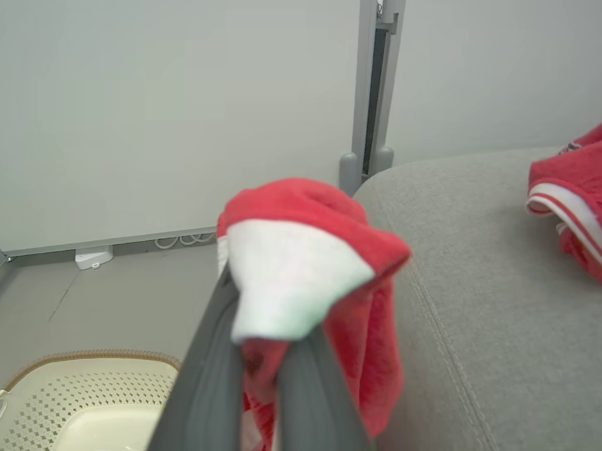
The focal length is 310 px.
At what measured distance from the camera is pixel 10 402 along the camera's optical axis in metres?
0.385

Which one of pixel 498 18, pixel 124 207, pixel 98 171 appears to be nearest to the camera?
pixel 498 18

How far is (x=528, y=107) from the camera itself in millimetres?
691

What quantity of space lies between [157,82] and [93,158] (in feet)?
0.746

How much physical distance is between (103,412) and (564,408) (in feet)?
2.022

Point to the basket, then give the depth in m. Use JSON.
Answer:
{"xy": [71, 395], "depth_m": 0.460}

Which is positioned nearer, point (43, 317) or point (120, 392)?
point (120, 392)

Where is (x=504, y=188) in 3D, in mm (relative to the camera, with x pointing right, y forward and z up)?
(222, 358, 40)

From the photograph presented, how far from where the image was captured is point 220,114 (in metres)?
0.597

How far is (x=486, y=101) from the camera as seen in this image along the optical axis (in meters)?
0.671

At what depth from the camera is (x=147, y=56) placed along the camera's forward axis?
509mm

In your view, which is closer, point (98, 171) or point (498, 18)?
point (498, 18)

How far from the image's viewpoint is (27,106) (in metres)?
0.520

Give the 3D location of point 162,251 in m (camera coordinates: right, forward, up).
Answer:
(-0.389, 0.822, -0.073)

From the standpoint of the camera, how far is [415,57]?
0.593 m

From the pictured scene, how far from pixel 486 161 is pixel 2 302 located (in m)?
1.086

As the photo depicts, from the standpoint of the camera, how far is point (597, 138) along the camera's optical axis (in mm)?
265

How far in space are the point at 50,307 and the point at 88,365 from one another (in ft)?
1.230
